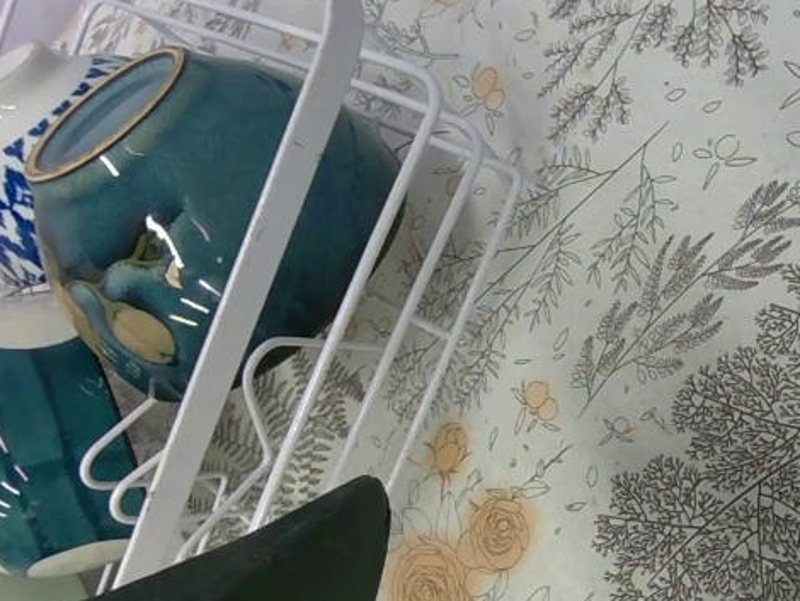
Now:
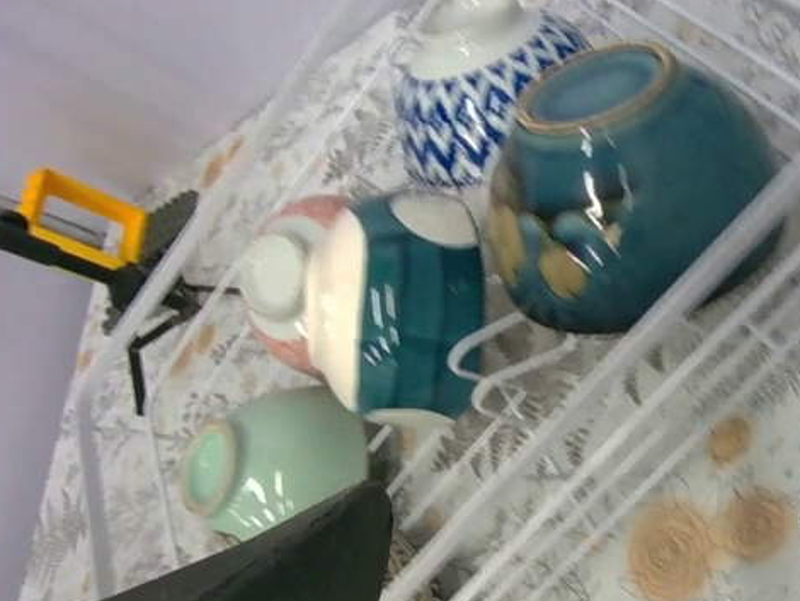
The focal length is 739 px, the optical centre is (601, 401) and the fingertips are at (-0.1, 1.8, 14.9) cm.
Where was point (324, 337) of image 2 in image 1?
out of view
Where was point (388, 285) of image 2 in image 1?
out of view
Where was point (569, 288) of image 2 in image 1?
[159, 350]
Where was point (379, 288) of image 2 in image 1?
out of view
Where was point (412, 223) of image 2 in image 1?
out of view
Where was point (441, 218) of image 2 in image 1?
[26, 319]
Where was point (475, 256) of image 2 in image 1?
[81, 345]
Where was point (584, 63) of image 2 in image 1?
[102, 90]
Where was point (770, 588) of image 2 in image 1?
[533, 594]
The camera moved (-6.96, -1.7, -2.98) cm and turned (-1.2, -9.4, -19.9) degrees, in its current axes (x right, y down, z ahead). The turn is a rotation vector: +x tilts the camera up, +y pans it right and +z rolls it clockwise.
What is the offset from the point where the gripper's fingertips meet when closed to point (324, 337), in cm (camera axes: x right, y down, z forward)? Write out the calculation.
Match in image 1: out of view, so can't triangulate
Depth ≈ 31.7 cm
Right of the camera = (x − centre x) × depth ÷ focal length = (324 − 601) × 31.7 ÷ 739 = -11.9 cm
Down from the camera = (y − centre y) × depth ÷ focal length = (337 − 401) × 31.7 ÷ 739 = -2.7 cm
From the fingertips = (right, down, depth) − fingertips = (-11.9, -2.7, 31.7) − (-0.1, 1.8, 14.9) = (-11.8, -4.5, 16.8) cm
Between the fingers? no
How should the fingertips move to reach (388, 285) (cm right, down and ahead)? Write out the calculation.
Match in image 1: out of view, so can't triangulate
Depth ≈ 30.3 cm
Right of the camera = (x − centre x) × depth ÷ focal length = (388 − 601) × 30.3 ÷ 739 = -8.7 cm
Down from the camera = (y − centre y) × depth ÷ focal length = (285 − 401) × 30.3 ÷ 739 = -4.8 cm
From the fingertips = (right, down, depth) − fingertips = (-8.7, -4.8, 30.3) − (-0.1, 1.8, 14.9) = (-8.6, -6.6, 15.4) cm
Between the fingers? no
